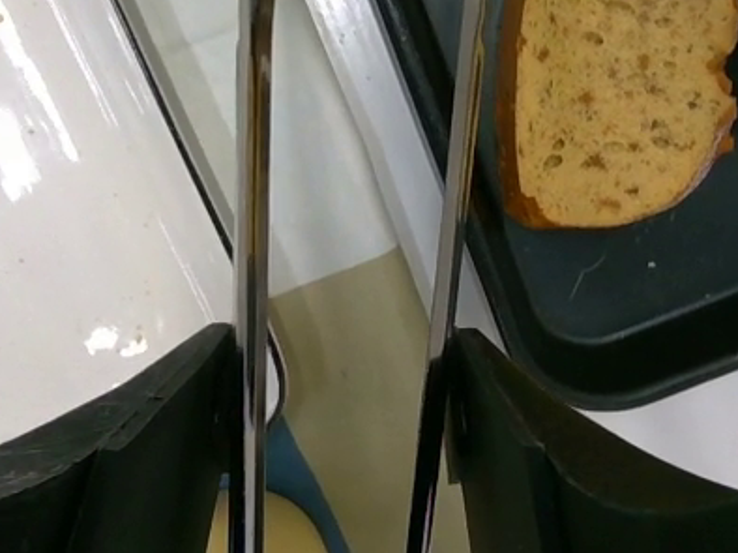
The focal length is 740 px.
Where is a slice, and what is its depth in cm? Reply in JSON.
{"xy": [622, 8], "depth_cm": 21.5}
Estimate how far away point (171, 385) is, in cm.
11.0
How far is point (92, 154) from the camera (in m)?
0.225
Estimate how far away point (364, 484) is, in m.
0.261
